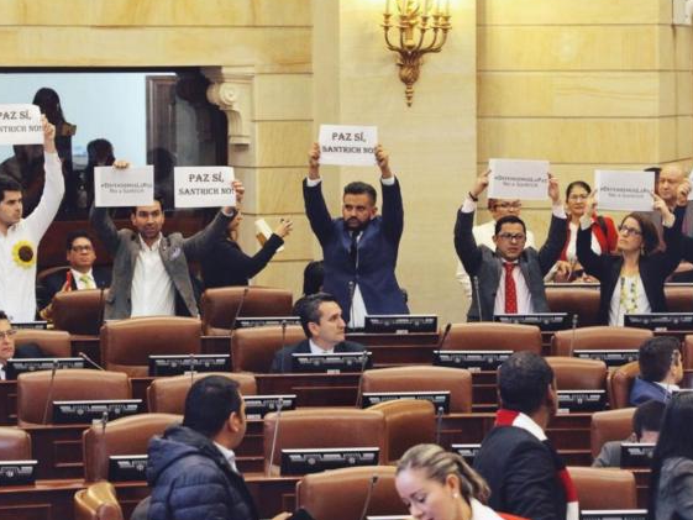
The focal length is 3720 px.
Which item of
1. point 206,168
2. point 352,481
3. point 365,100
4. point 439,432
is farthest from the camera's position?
point 365,100

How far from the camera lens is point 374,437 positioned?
13514 millimetres

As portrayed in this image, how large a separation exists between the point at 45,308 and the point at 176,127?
4.27m

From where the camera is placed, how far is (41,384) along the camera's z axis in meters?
15.3

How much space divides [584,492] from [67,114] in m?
12.8

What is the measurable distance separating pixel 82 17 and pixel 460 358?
326 inches

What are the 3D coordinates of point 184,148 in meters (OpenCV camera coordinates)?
(-1.11, -0.76, 25.43)

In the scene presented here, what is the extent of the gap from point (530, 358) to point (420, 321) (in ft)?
24.2

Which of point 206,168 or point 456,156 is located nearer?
point 206,168

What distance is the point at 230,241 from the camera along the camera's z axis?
68.2ft

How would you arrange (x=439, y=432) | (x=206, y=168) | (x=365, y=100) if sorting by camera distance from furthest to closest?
(x=365, y=100) → (x=206, y=168) → (x=439, y=432)

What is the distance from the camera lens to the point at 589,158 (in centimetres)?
2489

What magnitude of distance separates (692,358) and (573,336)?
2.79ft

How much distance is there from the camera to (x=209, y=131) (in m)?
25.5

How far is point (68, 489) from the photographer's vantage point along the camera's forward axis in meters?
13.0

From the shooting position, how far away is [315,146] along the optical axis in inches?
751

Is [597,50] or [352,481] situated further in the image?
[597,50]

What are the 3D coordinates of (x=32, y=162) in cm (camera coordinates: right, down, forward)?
(-206, -64, 2444)

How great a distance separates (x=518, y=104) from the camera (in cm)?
2504

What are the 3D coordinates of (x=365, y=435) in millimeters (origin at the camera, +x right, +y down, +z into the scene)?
(67, 637, 13521)

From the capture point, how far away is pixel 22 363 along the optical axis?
16166mm

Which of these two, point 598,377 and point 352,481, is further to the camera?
point 598,377

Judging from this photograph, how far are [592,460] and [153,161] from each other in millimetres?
10743
